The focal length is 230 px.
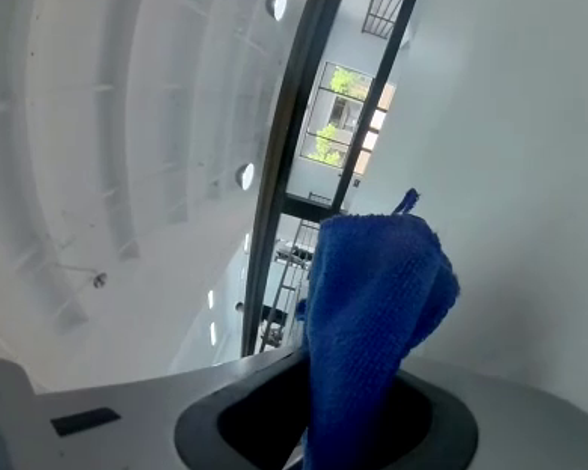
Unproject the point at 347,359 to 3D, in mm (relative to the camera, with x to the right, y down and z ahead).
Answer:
(18, 44, 72)

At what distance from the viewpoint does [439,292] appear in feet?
0.258

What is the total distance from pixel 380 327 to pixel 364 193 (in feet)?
1.459

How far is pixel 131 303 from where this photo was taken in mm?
3334

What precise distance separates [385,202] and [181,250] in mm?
4859

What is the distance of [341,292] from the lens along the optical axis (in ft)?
0.275

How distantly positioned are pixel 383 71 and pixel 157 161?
4295 millimetres

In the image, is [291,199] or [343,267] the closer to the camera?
[343,267]

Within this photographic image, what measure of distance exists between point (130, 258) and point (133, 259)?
5.8cm

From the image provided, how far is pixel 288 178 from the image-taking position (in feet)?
2.443

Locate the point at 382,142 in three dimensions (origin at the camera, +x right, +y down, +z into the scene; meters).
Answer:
(0.185, -0.203, 0.448)

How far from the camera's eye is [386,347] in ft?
0.232

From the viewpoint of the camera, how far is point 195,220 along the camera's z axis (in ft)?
16.112

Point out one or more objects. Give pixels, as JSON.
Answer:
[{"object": "cloth", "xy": [362, 308]}]

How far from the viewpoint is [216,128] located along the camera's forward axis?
483.5 centimetres

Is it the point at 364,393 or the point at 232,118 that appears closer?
the point at 364,393

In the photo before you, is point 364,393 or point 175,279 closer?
point 364,393

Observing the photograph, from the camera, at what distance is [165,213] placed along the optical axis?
4.249 m
